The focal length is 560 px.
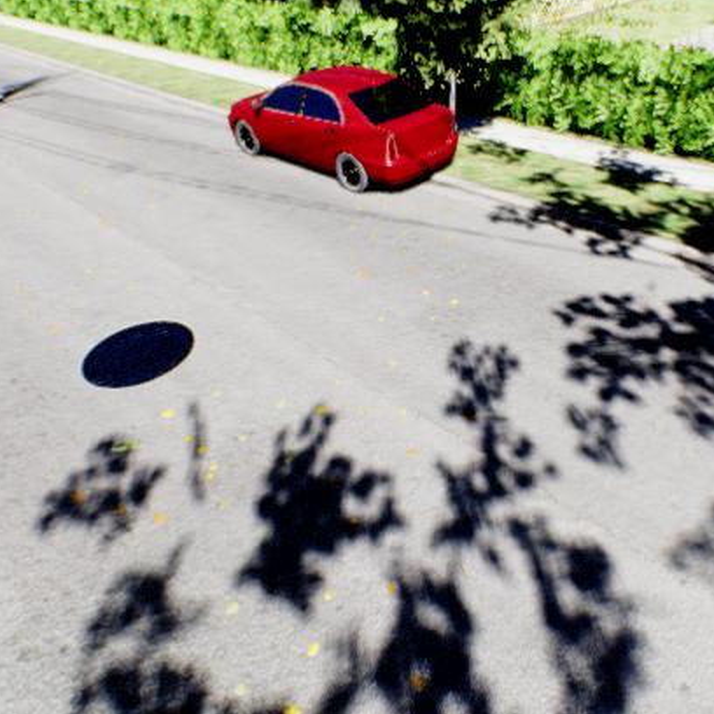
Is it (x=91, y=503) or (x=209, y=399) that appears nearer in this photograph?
(x=91, y=503)

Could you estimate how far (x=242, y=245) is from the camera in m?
8.28

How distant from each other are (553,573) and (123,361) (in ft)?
15.8

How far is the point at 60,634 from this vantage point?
4.24m

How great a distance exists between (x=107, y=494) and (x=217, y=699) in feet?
6.67

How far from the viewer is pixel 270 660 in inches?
152

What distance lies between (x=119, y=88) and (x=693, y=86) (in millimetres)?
15350

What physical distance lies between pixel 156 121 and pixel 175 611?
12480 mm

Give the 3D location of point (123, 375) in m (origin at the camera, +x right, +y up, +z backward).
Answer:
(-2.37, -0.14, -6.28)

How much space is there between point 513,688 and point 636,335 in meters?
3.83

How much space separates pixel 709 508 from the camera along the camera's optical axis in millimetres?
4167

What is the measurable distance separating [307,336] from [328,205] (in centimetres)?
351

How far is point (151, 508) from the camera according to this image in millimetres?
4930

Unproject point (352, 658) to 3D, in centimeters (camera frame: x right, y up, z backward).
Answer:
(1, -187, -380)

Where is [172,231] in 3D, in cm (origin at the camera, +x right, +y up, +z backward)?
(-275, 196, -883)

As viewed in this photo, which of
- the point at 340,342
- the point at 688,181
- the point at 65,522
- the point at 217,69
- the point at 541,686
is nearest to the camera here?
the point at 541,686

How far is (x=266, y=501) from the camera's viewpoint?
15.8ft

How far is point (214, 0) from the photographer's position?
1742 cm

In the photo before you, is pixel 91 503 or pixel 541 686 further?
pixel 91 503

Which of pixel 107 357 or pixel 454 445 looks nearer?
pixel 454 445

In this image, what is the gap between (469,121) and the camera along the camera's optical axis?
11677 millimetres

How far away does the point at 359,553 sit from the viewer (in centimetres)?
433

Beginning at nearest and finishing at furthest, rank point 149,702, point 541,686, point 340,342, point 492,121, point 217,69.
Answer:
1. point 541,686
2. point 149,702
3. point 340,342
4. point 492,121
5. point 217,69
